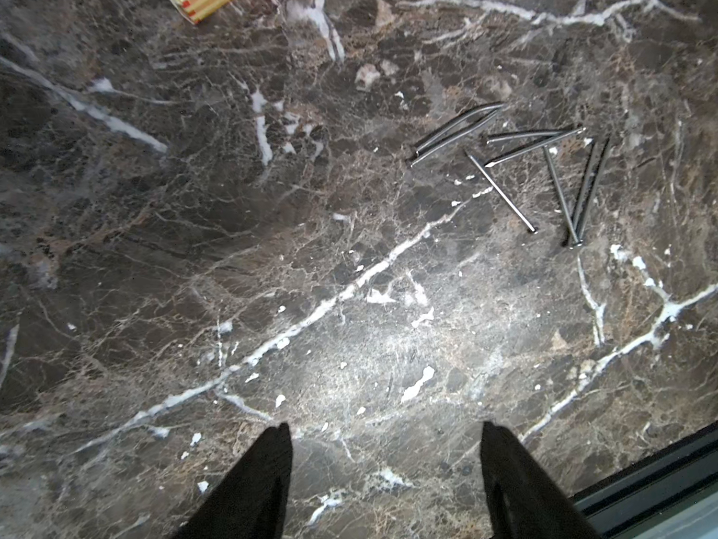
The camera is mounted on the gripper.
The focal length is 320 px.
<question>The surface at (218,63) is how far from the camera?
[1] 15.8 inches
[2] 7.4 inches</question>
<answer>[2] 7.4 inches</answer>
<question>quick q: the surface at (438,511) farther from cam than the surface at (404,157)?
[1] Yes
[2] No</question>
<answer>[1] Yes</answer>
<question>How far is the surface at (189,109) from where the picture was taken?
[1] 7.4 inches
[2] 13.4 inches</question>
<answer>[1] 7.4 inches</answer>
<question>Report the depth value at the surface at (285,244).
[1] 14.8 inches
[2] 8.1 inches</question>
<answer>[2] 8.1 inches</answer>
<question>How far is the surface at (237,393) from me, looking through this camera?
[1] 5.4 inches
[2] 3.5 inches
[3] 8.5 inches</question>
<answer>[3] 8.5 inches</answer>
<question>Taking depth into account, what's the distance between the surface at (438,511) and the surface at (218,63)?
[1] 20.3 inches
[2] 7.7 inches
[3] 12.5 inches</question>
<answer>[3] 12.5 inches</answer>
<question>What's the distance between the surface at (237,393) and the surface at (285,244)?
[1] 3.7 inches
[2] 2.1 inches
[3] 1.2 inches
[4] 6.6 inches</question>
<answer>[1] 3.7 inches</answer>
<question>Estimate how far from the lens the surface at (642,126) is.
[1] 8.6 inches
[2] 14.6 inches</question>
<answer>[1] 8.6 inches</answer>
